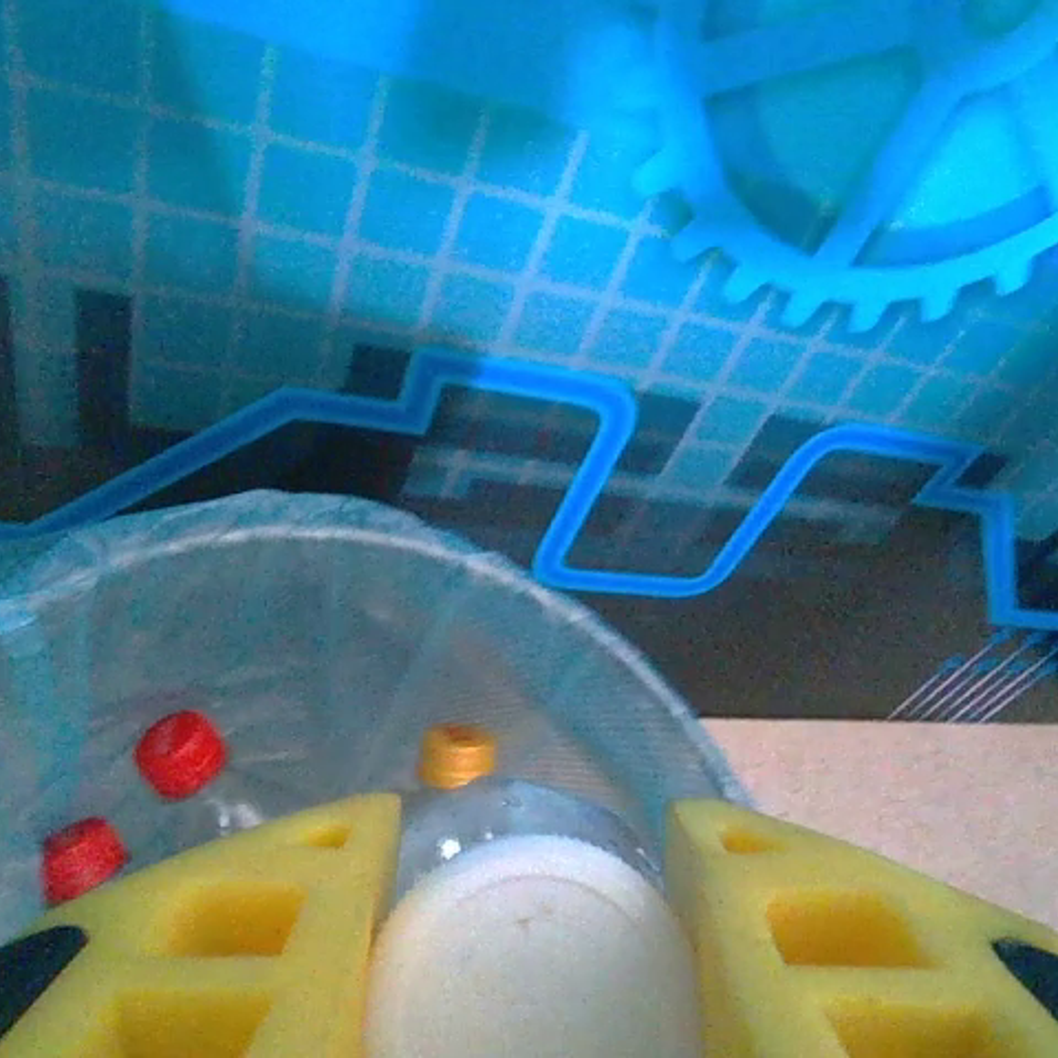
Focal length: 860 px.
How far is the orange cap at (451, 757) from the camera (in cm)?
34.6
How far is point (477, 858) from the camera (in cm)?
7.5
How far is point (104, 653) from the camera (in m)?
0.275
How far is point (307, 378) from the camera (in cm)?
37.7
